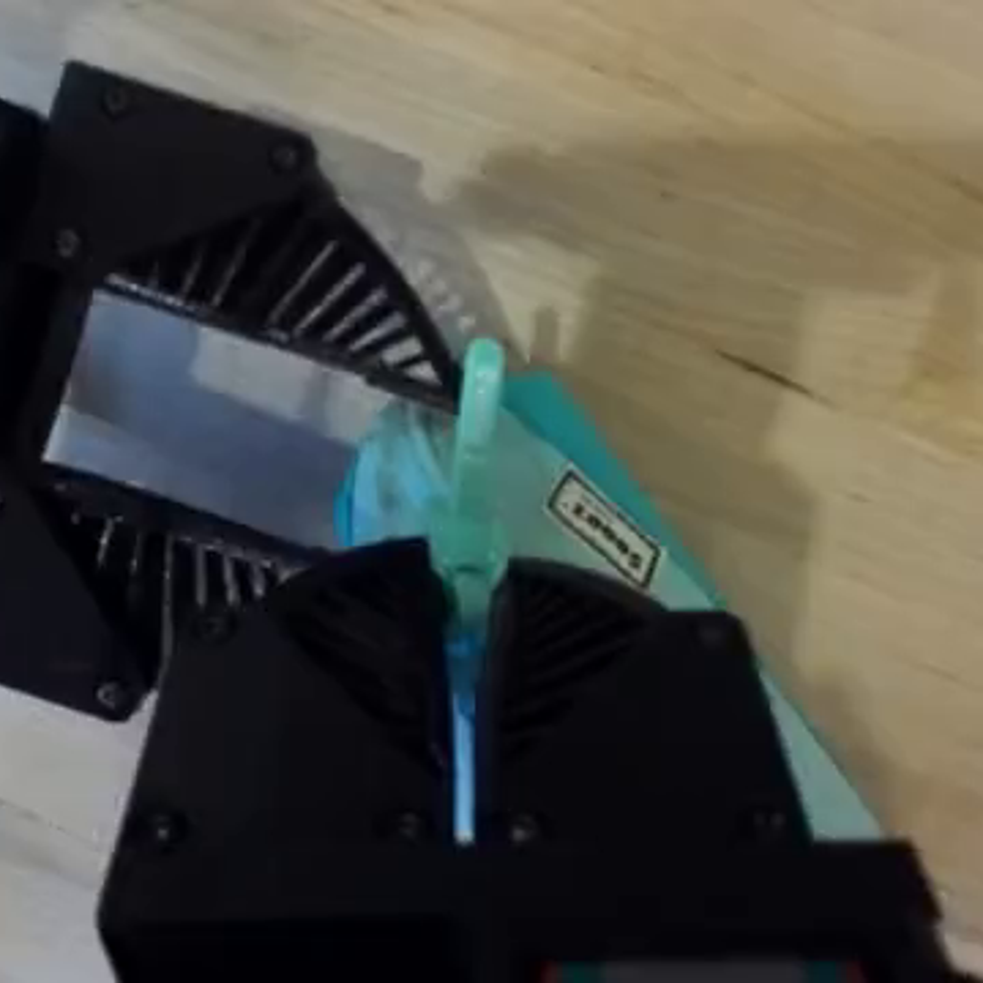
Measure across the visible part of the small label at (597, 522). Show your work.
Real span: about 3.0 cm
Endpoints: (555, 486), (654, 572)
Span in pixels = sqrt((654 - 555)^2 + (572 - 486)^2) = 131 px
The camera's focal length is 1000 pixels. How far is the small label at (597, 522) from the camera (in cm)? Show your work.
Distance from the camera = focal length * real span / span in pixels = 1000 * 3.0 / 131 = 22.9 cm
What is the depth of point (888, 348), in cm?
28.0
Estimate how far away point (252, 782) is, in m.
0.137
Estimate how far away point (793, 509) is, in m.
0.290
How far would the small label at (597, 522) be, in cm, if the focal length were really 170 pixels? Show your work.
Distance from the camera = focal length * real span / span in pixels = 170 * 3.0 / 131 = 3.9 cm
